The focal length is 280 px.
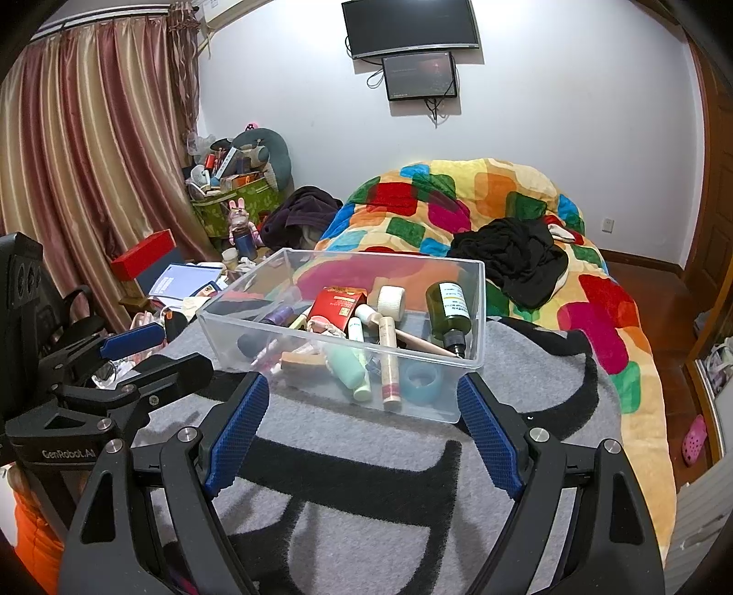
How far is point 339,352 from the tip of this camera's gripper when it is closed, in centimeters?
7.1

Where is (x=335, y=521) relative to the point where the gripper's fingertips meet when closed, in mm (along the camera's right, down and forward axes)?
(-17, 105, 14)

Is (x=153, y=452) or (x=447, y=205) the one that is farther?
(x=447, y=205)

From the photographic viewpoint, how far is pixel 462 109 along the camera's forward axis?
125.5 centimetres

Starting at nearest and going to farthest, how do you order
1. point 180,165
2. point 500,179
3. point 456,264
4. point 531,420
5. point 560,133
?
point 531,420
point 456,264
point 500,179
point 560,133
point 180,165

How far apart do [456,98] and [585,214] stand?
3.555ft

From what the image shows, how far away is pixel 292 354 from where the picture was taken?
223 mm

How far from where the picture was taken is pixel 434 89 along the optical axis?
1.18 meters

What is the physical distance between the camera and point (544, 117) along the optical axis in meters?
1.09

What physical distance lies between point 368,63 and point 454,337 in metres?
1.76

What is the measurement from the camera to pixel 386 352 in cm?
18.2

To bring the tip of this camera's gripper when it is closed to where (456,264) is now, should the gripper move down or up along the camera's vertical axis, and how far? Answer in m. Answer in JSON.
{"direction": "up", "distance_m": 0.079}

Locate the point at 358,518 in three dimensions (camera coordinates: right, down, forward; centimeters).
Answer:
(-0.1, 13.9, 14.5)

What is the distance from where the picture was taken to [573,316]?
1.403 ft

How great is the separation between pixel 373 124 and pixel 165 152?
55.83 inches

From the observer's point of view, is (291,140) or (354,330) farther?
(291,140)

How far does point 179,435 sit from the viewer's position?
0.07 metres

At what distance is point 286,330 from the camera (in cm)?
21.3

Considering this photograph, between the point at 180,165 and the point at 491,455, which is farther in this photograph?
the point at 180,165

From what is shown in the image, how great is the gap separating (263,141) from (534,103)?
1737 mm

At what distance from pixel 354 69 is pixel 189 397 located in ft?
6.03

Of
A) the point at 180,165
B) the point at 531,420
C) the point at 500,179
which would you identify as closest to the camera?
the point at 531,420

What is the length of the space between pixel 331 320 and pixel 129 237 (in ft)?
5.83

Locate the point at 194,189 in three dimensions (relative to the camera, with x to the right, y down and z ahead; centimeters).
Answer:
(-118.5, -81.5, 165.6)

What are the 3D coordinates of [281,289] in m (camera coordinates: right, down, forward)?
(-0.106, -0.019, 0.372)

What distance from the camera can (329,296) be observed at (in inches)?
13.36

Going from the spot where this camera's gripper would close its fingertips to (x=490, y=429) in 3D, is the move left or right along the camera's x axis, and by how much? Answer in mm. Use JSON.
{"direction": "right", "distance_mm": 42}
